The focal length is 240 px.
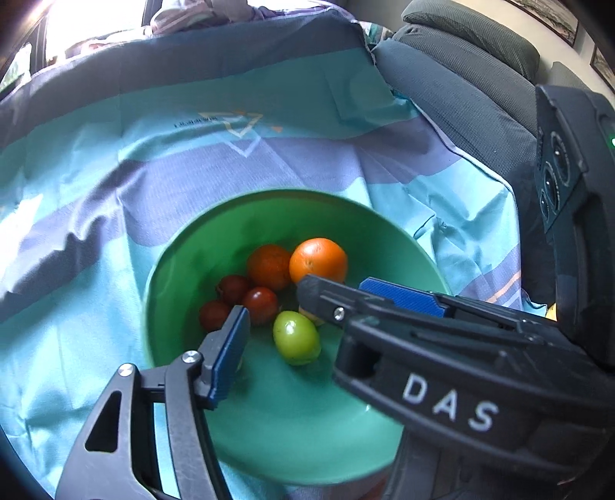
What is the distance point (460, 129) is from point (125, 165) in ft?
2.321

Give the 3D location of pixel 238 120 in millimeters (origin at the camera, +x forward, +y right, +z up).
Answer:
(393, -135, 254)

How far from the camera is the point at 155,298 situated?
11.1 centimetres

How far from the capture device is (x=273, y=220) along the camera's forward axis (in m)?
0.199

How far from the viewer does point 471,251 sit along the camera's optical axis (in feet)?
1.204

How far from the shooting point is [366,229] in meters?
0.202

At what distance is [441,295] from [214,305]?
157 millimetres

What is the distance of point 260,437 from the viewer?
0.384ft

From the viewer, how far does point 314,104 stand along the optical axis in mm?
471

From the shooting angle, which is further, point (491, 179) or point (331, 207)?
point (491, 179)

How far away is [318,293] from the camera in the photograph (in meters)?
0.106

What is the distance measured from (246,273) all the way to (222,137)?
0.890 ft

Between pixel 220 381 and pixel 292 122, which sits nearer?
pixel 220 381

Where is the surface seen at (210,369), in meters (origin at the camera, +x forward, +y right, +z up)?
(0.070, -0.034, -0.041)

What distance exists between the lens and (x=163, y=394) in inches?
2.42

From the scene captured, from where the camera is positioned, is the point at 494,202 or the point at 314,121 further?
the point at 314,121

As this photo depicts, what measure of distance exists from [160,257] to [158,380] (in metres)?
0.080

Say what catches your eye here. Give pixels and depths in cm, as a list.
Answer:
- green fruit [296, 337]: 15.8 cm
- cloth [115, 173]: 22.0 cm
- green bowl [184, 269]: 14.7 cm
- grey padded seat [458, 80]: 45.9 cm
